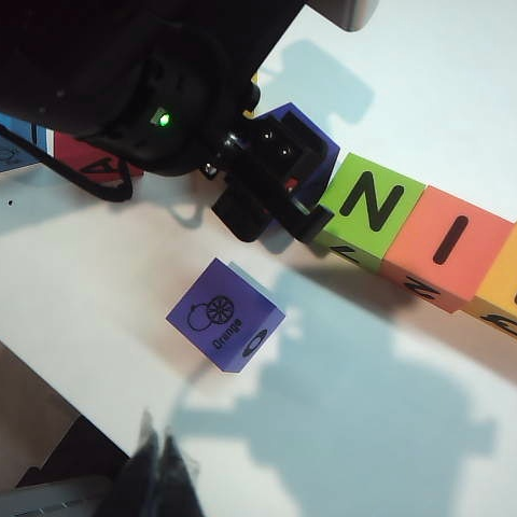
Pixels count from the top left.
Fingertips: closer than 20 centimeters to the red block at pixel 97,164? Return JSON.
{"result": false}
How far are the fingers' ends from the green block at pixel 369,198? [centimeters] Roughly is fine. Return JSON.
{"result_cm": 24}
